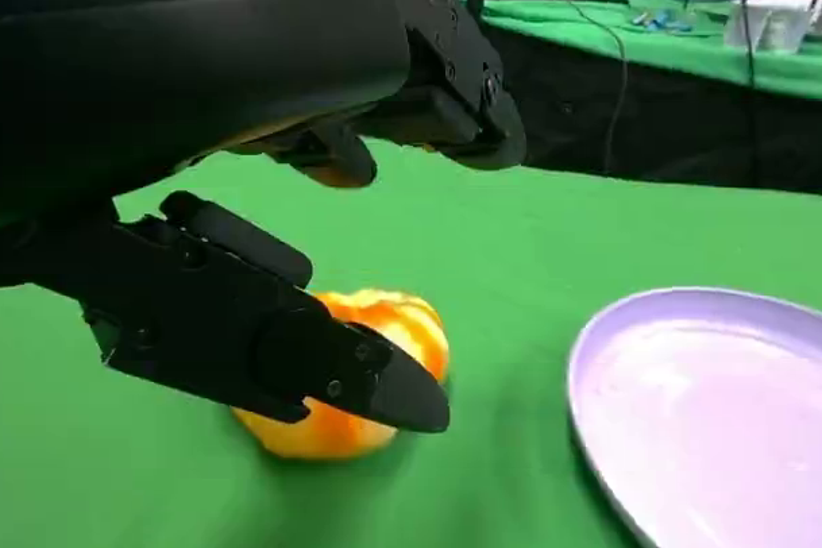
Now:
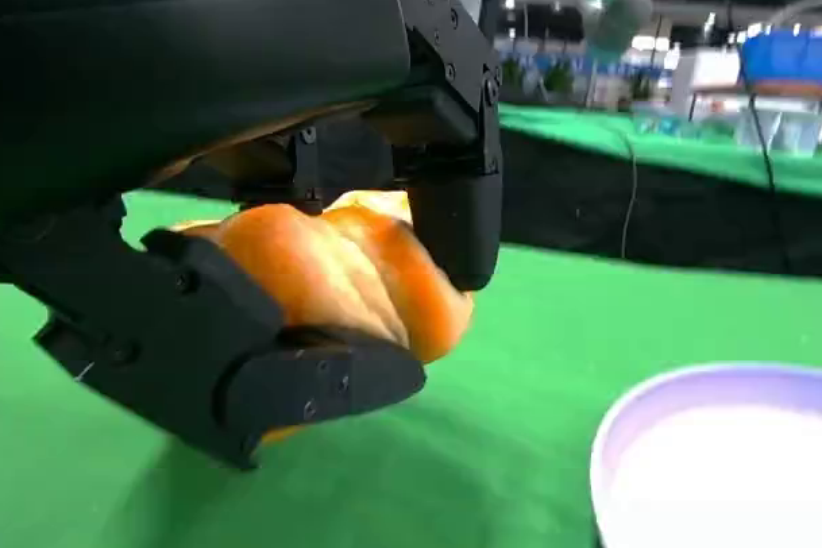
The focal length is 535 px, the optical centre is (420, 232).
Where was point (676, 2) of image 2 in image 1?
out of view
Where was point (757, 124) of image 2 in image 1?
[746, 23]
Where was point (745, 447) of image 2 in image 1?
[673, 351]
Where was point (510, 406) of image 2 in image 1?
[506, 321]
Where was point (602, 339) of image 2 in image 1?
[579, 257]
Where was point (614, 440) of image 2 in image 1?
[580, 352]
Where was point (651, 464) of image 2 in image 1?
[604, 366]
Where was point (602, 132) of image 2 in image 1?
[596, 32]
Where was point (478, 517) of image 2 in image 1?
[484, 405]
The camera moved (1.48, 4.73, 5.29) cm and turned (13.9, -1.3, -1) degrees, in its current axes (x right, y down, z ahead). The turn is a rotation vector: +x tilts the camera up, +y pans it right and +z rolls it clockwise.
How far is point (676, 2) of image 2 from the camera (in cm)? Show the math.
Same point in image 1: out of view, so can't triangulate
Depth ≈ 461.6 cm
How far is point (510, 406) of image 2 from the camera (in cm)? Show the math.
Same point in image 1: (506, 321)
Lens distortion: small
Corrected for the turn = (506, 321) rotated by (-13.9, 1.3, 1) degrees = (523, 465)
Disparity in y = 465 - 406 = 59 px
Pixels from centre = 465 - 232 = 233 px
Depth = (focal length * move down - pixels from centre * move ahead) / disparity = (535 * 4.73 - 233 * 5.29) / 59 = (2530.55 - 1232.57) / 59 = 1297.98 / 59 = 22.0 cm
